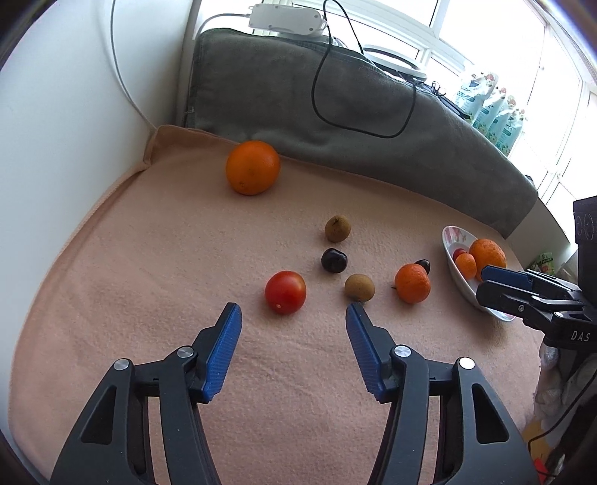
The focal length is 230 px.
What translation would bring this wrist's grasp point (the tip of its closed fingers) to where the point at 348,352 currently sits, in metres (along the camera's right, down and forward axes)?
(0.042, 0.045, 0.027)

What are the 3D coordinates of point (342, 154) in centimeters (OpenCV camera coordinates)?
(7.3, -14.1, 32.1)

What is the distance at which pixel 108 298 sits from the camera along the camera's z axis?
129 mm

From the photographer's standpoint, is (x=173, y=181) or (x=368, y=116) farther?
(x=368, y=116)

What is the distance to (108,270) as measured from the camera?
0.473ft

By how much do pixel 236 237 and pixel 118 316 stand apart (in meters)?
0.129

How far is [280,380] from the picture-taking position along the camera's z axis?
13.2cm

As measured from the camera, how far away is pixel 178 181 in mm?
248

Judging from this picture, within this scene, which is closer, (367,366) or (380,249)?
(367,366)

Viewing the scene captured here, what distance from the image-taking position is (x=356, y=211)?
0.982 ft

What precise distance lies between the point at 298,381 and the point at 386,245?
19.4 centimetres

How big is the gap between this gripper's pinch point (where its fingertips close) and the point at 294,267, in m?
0.079

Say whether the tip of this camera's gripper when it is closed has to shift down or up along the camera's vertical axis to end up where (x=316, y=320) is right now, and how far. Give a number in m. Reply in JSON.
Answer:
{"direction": "down", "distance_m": 0.022}

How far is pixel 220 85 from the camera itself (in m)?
0.263

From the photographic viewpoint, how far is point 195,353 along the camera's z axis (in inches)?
2.87

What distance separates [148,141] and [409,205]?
16.68 inches

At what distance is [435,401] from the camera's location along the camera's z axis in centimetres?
13.3

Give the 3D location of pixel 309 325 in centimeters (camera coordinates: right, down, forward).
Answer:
(1.2, 5.9, 16.8)

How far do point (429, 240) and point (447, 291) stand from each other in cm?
9.6

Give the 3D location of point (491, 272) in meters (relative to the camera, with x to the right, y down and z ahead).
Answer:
(0.196, 0.025, 0.164)

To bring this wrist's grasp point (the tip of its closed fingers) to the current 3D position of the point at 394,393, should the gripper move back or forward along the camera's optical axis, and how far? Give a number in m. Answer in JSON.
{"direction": "back", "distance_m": 0.070}

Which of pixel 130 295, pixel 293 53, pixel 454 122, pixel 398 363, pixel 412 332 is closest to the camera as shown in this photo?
pixel 398 363

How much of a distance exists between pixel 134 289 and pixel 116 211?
107mm

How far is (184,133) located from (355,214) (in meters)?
0.264

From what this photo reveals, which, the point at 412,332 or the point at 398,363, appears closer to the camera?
the point at 398,363

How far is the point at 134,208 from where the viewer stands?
0.654ft

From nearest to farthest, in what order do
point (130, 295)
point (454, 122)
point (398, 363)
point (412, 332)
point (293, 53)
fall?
point (398, 363)
point (130, 295)
point (412, 332)
point (293, 53)
point (454, 122)
